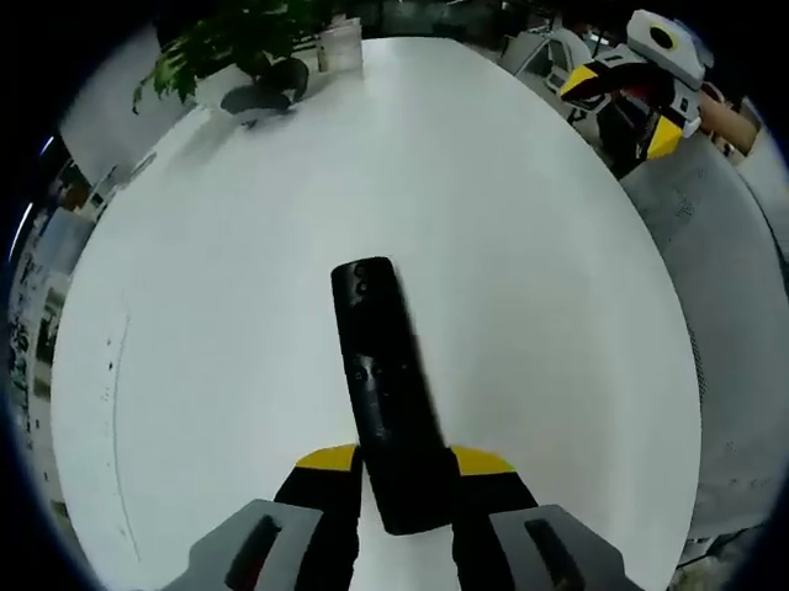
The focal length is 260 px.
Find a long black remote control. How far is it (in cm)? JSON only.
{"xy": [407, 456], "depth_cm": 10.6}
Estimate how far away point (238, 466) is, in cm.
12.0
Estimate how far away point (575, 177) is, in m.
0.210
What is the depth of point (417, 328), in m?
0.152
